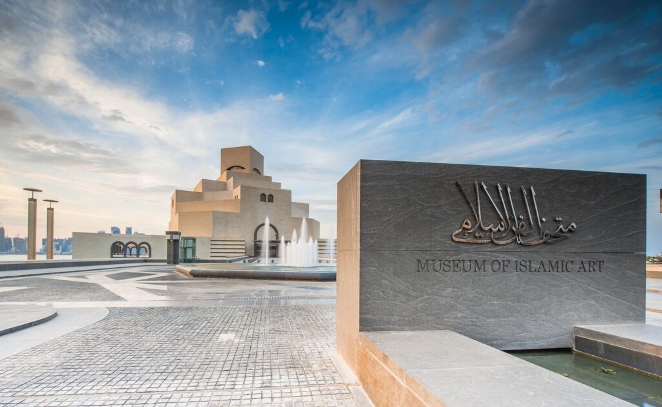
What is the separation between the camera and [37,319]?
279 inches

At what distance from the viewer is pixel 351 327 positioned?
4.77 m

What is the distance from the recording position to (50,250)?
36.8 meters

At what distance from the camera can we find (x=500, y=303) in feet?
16.5

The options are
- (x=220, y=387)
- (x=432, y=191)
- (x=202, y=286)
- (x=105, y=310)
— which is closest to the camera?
(x=220, y=387)

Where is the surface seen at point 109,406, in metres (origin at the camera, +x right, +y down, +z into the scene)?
(-2.30, 2.11, 3.60)

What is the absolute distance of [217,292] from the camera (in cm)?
1213

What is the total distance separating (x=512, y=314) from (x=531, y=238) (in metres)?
1.16

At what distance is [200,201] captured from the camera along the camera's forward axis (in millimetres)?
46750

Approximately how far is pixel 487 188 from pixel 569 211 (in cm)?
144

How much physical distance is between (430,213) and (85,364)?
5.23 m

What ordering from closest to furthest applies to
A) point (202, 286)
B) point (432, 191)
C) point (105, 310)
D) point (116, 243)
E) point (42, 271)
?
point (432, 191) < point (105, 310) < point (202, 286) < point (42, 271) < point (116, 243)

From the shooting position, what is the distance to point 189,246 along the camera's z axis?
31.8 metres

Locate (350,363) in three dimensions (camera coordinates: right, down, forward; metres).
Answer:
(0.27, 2.16, 4.66)

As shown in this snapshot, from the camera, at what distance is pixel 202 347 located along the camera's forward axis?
218 inches

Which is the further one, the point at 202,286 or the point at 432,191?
the point at 202,286

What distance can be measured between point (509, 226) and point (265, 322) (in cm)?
511

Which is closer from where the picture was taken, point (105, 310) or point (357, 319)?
point (357, 319)

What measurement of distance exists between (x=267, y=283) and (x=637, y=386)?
12.6 m

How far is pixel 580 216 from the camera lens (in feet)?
17.6

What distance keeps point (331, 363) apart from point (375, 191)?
8.28ft

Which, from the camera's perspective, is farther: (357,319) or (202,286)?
(202,286)

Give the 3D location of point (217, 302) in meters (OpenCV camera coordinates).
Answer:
(-3.24, 2.83, 9.90)
